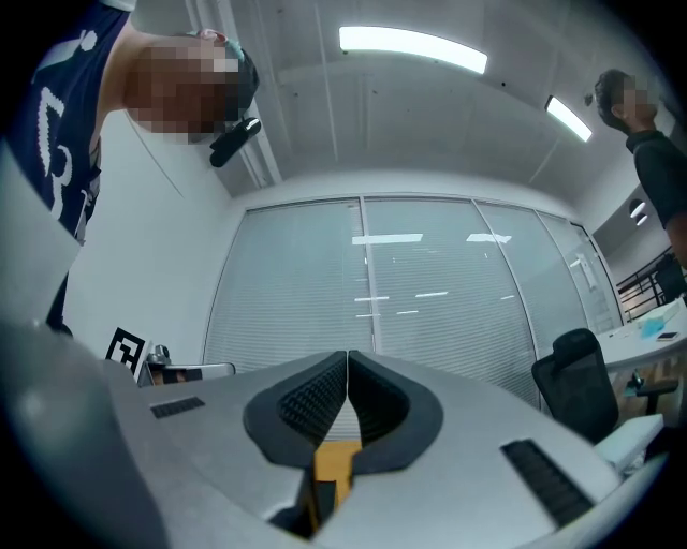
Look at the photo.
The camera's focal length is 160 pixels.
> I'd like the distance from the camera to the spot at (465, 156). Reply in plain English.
The camera is separated from the spot at (465, 156) by 68.2 inches.
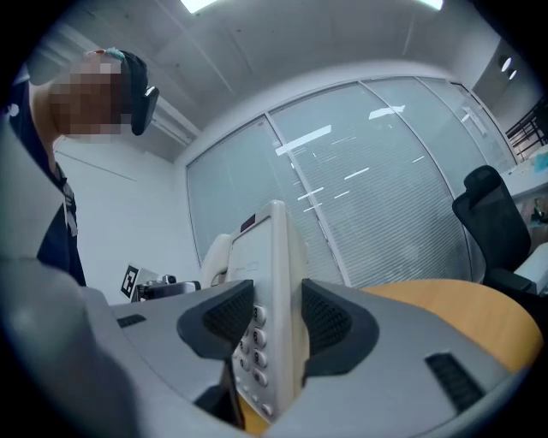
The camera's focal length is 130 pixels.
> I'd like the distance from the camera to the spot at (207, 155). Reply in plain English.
The camera is separated from the spot at (207, 155) by 47.7 inches.
